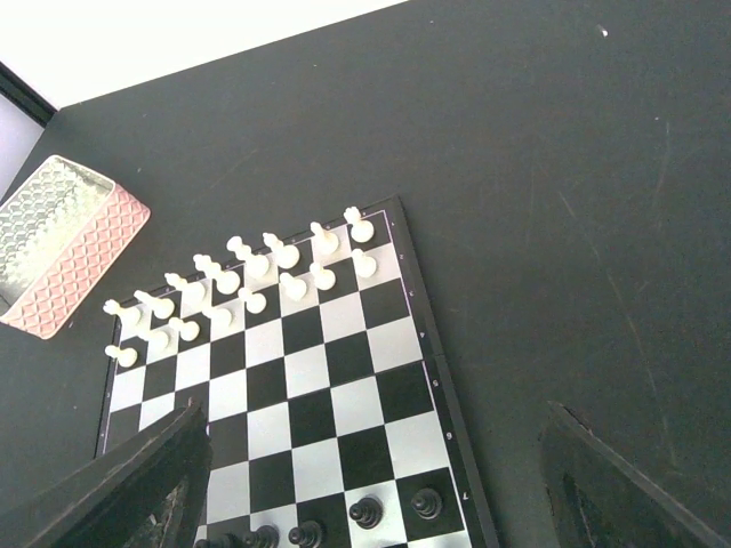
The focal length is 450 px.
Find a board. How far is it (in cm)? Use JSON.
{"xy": [326, 391], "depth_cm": 29.3}
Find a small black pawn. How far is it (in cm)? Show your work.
Pixel: (313, 531)
Endpoints: (289, 534), (322, 534)
Apparent size = 322 - 289 = 33 px
Real size: about 1.9 cm
Distance from the camera = focal length * real size / apparent size = 450 * 1.9 / 33 = 25.9 cm
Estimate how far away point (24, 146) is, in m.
0.755
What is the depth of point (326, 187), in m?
0.409
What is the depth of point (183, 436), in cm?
8.1
